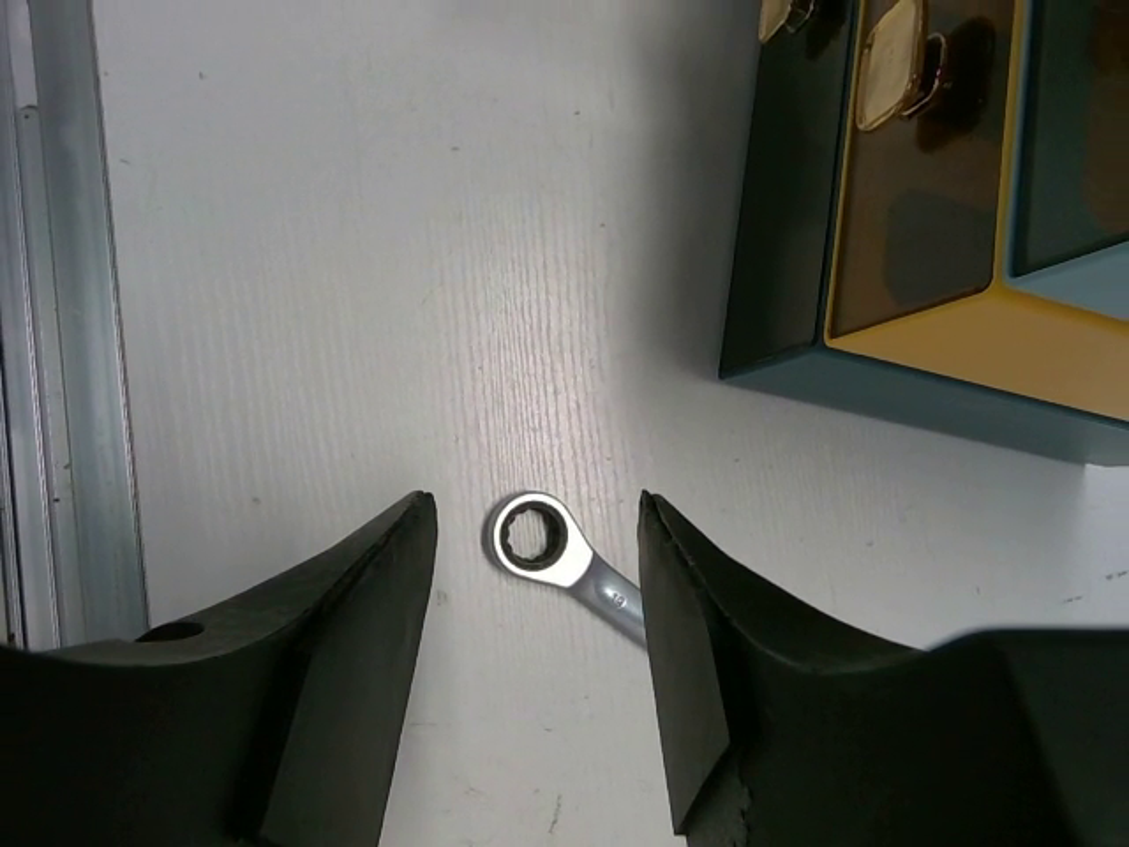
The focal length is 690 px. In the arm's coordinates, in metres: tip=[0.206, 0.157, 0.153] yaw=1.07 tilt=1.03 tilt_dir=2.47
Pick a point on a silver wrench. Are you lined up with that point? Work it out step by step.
Silver wrench: pixel (570, 565)
Spot straight below the gripper: (452, 512)
Offset right in the image: about 0.048 m
Offset up in the image: about -0.021 m
Image right, in the arm's axes = (cos(yaw), sin(yaw)) = (cos(1.07), sin(1.07)) = (0.480, 0.877)
Image up, in the arm's axes = (-sin(yaw), cos(yaw)) = (-0.877, 0.480)
Move = offset right * image right + offset up * image up = 0.048 * (0.480, 0.877) + (-0.021) * (-0.877, 0.480) = (0.041, 0.032) m
Goal = tip + move = (0.206, 0.157) + (0.041, 0.032) = (0.247, 0.189) m
Distance to move = sqrt(0.041^2 + 0.032^2) = 0.052 m
Lined up (within 0.02 m)? 0.052 >= 0.02, so no
